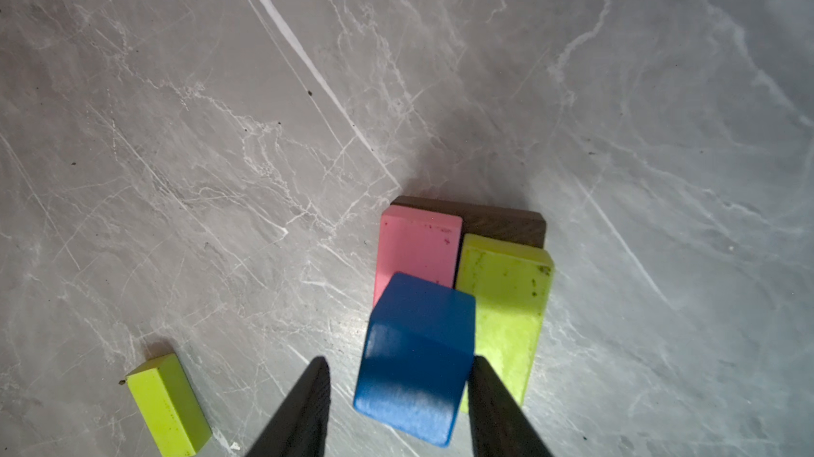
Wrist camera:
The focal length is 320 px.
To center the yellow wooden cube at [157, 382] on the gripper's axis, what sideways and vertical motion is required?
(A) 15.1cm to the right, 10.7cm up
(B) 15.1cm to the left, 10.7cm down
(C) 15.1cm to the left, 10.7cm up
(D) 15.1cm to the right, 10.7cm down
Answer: B
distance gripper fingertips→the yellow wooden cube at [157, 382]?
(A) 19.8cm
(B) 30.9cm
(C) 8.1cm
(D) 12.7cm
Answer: A
